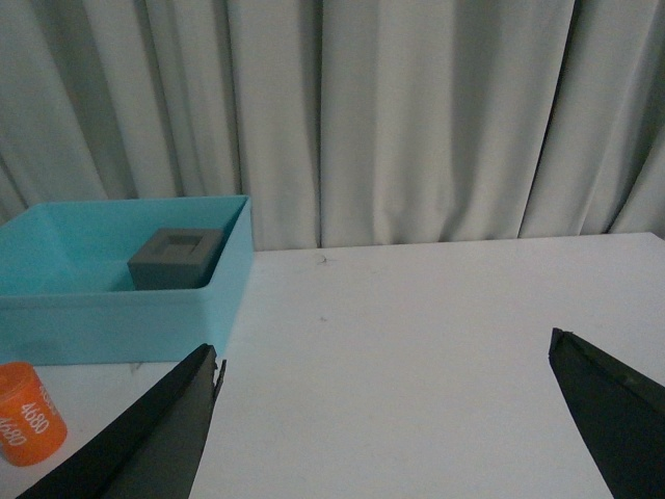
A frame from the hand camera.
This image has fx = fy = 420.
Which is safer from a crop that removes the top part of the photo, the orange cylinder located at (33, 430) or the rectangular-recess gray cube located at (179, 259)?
the orange cylinder
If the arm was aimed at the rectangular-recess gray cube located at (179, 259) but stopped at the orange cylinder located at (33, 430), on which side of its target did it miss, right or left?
left
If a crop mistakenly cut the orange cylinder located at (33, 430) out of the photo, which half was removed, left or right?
left
